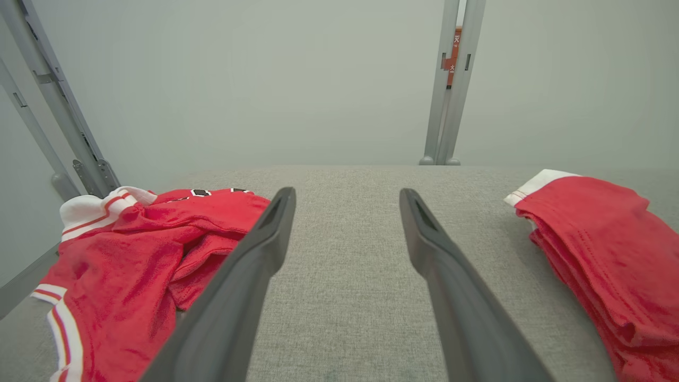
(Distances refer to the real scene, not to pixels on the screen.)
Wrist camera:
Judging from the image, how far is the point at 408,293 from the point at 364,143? 53.1 cm
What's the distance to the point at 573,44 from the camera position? 53.3 cm
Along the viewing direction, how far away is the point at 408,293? 20.6 cm
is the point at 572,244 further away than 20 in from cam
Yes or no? no
